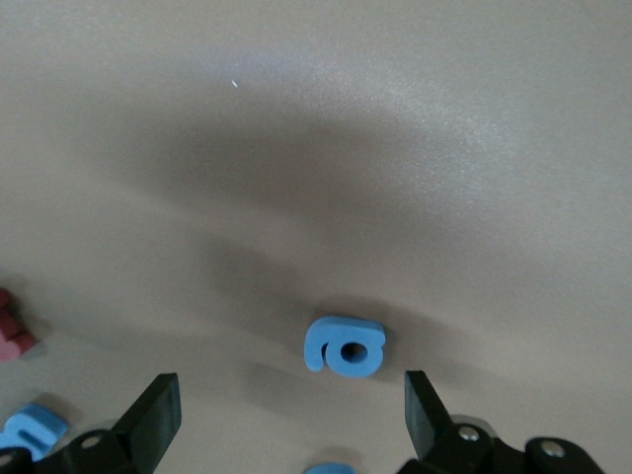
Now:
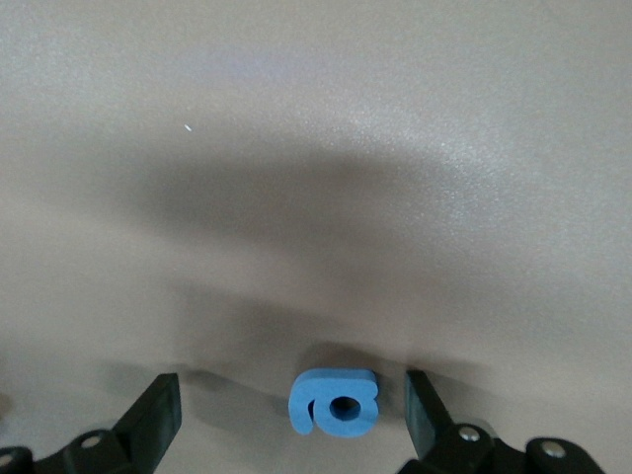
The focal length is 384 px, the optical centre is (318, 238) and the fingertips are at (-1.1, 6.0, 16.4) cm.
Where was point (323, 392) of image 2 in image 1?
[336, 337]
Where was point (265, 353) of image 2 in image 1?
[279, 300]
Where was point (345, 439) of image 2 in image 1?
[351, 379]
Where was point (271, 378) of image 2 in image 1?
[287, 322]
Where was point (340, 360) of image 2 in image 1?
[351, 310]
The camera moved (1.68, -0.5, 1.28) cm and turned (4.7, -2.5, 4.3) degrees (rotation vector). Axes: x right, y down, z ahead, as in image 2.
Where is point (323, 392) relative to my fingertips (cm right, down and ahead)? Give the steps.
In image 1: (336, 337)
Lens distortion: small
Without the rotation = (336, 337) rotated by (-4.7, 2.5, -4.3) degrees = (362, 369)
Shift in x = 362 - 323 = 39 px
Pixels from centre = 362 - 318 = 44 px
Depth = (focal length · move right - pixels from centre · move ahead) / shift = (384 · 1.68 - 44 · 1.28) / 39 = (645.12 - 56.32) / 39 = 588.8 / 39 = 15.1 cm
Right of the camera = (x - centre x) · depth / focal length = (323 - 318) · 15.1 / 384 = 0.2 cm
Down from the camera = (y - centre y) · depth / focal length = (392 - 238) · 15.1 / 384 = 6.1 cm
Offset = (right, down, depth) - fingertips = (0.2, 6.1, 15.1) - (-1.1, 6.0, 16.4) = (1.3, 0.1, -1.3) cm
Would closing now pinch that exact spot? yes
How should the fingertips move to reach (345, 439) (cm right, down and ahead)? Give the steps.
In image 1: (351, 379)
Lens distortion: small
Without the rotation = (351, 379) rotated by (-4.7, 2.5, -4.3) degrees = (382, 413)
Shift in x = 382 - 345 = 37 px
Pixels from centre = 382 - 318 = 64 px
Depth = (focal length · move right - pixels from centre · move ahead) / shift = (384 · 1.68 - 64 · 1.28) / 37 = (645.12 - 81.92) / 37 = 563.2 / 37 = 15.2 cm
Right of the camera = (x - centre x) · depth / focal length = (345 - 318) · 15.2 / 384 = 1.1 cm
Down from the camera = (y - centre y) · depth / focal length = (439 - 238) · 15.2 / 384 = 8.0 cm
Offset = (right, down, depth) - fingertips = (1.1, 8.0, 15.2) - (-1.1, 6.0, 16.4) = (2.2, 2.0, -1.2) cm
Would closing now pinch that exact spot? no
